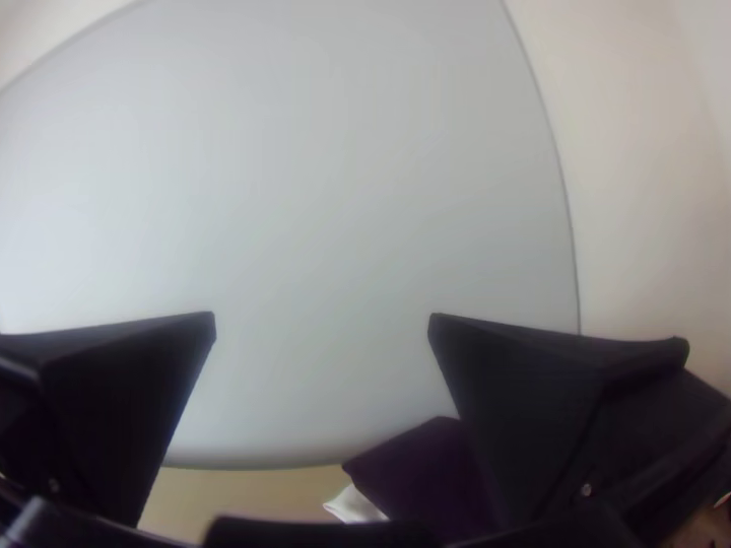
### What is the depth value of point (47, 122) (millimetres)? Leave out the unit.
635

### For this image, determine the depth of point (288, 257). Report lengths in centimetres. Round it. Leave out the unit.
71

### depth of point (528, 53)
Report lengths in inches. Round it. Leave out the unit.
27

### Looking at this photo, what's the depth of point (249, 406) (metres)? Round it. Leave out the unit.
0.75

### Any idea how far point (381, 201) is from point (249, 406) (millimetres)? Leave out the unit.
554

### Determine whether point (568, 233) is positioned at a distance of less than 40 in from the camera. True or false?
true

